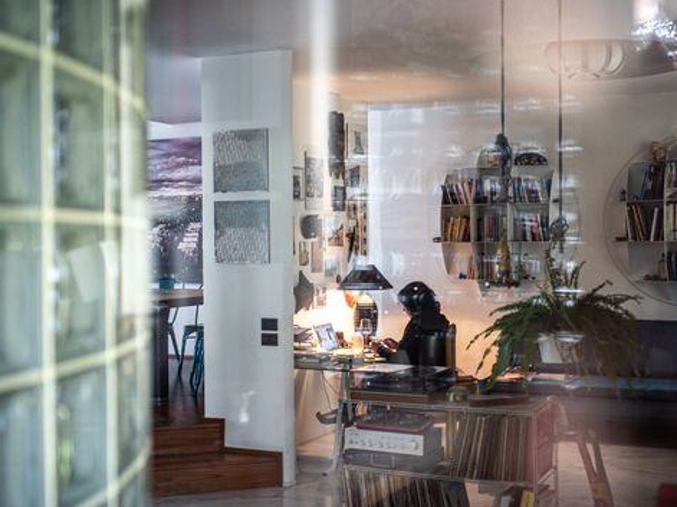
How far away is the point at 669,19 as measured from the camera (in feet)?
8.52

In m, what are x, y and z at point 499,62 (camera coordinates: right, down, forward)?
(0.55, -0.66, 2.89)

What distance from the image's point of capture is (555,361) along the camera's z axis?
2.69m

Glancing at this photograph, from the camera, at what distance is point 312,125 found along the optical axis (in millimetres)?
3807

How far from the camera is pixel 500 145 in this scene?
271cm

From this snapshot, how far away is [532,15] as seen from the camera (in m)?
3.03

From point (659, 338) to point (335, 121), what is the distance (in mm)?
1582

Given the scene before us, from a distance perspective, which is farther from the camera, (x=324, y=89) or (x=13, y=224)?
(x=324, y=89)

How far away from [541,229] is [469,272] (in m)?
0.28

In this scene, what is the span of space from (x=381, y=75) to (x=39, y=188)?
2387 millimetres

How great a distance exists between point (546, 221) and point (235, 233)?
162 cm

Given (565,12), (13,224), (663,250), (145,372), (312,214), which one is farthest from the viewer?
(312,214)

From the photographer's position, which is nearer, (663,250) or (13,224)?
(13,224)

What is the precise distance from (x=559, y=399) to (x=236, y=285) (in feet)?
5.43

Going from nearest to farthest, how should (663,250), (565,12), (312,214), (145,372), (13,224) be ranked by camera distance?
(13,224) < (145,372) < (663,250) < (565,12) < (312,214)

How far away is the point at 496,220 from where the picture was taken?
8.91ft

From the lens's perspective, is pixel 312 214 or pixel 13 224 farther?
pixel 312 214

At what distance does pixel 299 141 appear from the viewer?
387 cm

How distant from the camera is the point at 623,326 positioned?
2588mm

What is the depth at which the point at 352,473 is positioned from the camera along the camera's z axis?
3.06 metres

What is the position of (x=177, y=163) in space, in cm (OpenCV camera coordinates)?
(-62, -35, 331)

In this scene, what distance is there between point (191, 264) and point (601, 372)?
1.71 meters

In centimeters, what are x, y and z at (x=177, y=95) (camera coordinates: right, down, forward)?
(-66, -65, 352)
